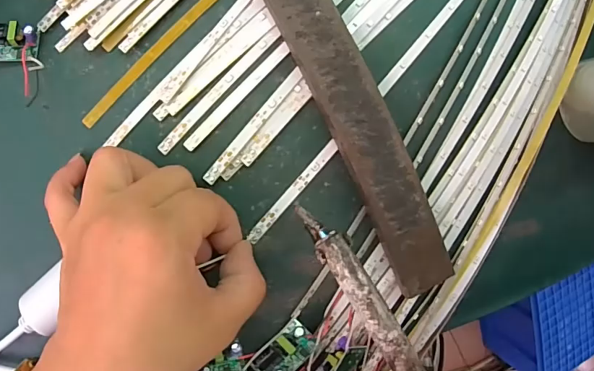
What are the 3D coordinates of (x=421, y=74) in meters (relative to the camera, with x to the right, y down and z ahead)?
(0.071, -0.062, 0.239)

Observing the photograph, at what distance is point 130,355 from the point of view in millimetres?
155

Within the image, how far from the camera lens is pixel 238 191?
0.232m

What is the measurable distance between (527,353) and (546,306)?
0.137 metres

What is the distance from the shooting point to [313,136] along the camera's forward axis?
0.772 ft

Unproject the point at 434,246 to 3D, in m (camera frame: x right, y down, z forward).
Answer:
(0.072, 0.032, 0.225)

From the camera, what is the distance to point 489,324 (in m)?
1.017

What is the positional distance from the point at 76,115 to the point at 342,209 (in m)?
0.154

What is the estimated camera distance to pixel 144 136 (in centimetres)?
22.4

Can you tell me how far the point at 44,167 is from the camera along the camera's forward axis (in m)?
0.218

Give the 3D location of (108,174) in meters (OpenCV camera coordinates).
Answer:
(-0.086, -0.005, 0.190)

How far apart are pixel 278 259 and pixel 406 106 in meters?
0.110

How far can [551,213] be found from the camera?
25.7cm

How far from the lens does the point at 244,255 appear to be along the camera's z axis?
0.214 m

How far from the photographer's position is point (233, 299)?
0.633 feet

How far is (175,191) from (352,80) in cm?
10.0
